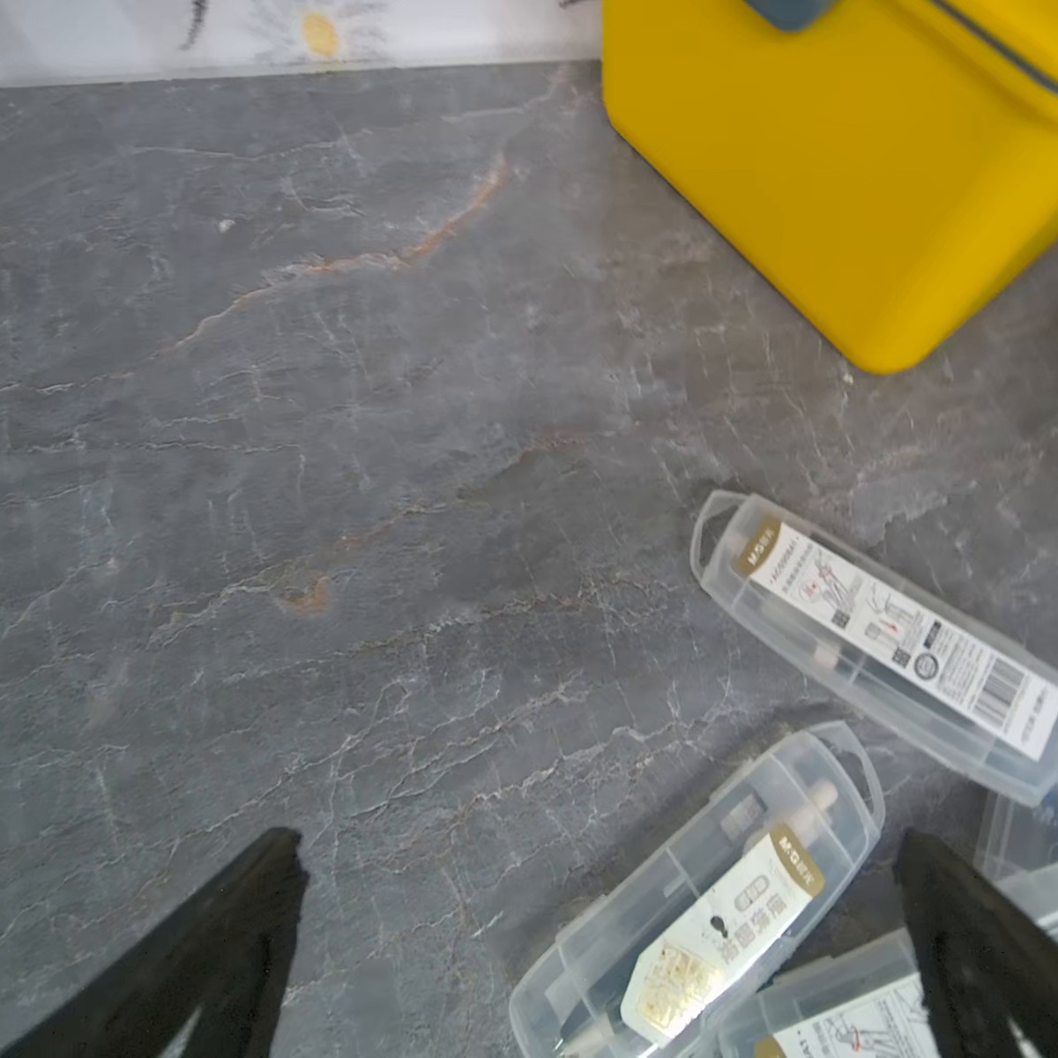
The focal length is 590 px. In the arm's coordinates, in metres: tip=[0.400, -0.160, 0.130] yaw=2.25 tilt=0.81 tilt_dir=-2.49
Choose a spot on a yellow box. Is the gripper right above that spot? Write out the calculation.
Yellow box: pixel (889, 145)
Going straight down, the gripper lands at: (589, 798)
Gap right in the picture ~ 0.089 m
Gap up in the picture ~ 0.179 m
Picture right, in the arm's axes = (cos(yaw), sin(yaw)) = (cos(2.25), sin(2.25)) = (-0.628, 0.778)
Picture up, in the arm's axes = (-sin(yaw), cos(yaw)) = (-0.778, -0.628)
Move = gap right * picture right + gap up * picture up = 0.089 * (-0.628, 0.778) + 0.179 * (-0.778, -0.628) = (-0.195, -0.043) m
New position = tip + move = (0.400, -0.160) + (-0.195, -0.043) = (0.205, -0.203) m
Length of the move = sqrt((-0.195)**2 + (-0.043)**2) = 0.200 m
Lined up (within 0.02 m)? 0.200 >= 0.02, so no
